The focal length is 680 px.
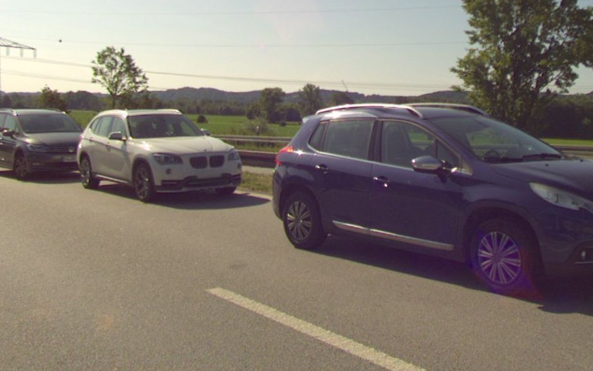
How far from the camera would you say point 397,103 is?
6719 mm

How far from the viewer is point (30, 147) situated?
50.7 feet

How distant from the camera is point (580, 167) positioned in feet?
18.4

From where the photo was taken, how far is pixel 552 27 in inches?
1223

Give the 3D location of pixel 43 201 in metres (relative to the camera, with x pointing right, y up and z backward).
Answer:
(-4.34, -0.25, -11.88)

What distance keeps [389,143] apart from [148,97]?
65459 millimetres

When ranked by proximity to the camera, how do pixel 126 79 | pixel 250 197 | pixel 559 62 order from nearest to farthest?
pixel 250 197 < pixel 559 62 < pixel 126 79

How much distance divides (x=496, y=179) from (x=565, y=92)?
24.9 metres

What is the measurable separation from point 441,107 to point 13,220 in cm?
637

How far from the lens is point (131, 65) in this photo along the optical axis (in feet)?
233

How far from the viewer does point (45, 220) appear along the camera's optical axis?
980 cm

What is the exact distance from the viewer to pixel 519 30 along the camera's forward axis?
2928 centimetres

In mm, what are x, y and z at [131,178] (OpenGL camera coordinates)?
(-2873, 129, -11955)

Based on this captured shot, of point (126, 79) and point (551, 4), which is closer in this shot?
point (551, 4)

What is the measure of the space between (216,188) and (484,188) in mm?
6549

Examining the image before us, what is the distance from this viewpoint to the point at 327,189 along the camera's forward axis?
23.1 feet

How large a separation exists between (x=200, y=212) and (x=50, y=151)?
266 inches

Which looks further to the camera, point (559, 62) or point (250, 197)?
point (559, 62)

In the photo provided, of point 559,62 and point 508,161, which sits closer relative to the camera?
point 508,161

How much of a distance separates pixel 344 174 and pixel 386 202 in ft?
1.94

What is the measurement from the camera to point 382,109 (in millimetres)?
6817

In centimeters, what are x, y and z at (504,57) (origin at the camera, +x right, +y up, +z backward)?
(904, 536, -2879)

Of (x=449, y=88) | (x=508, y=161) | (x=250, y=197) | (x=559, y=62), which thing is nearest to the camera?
(x=508, y=161)
